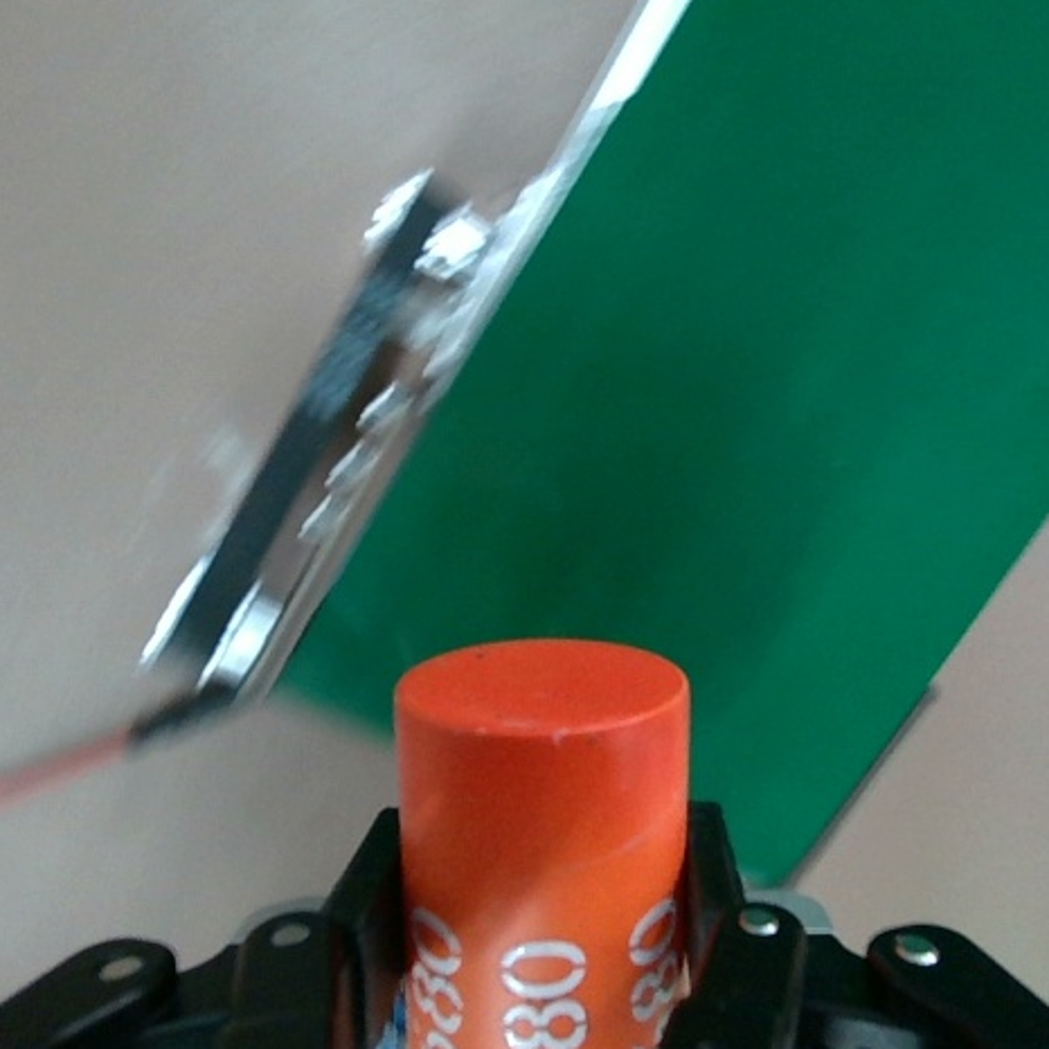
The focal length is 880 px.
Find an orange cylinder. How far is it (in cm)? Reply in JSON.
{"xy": [541, 746], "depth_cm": 11.4}
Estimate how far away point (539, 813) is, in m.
0.117
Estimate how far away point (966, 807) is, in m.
0.345
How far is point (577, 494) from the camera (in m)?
0.199
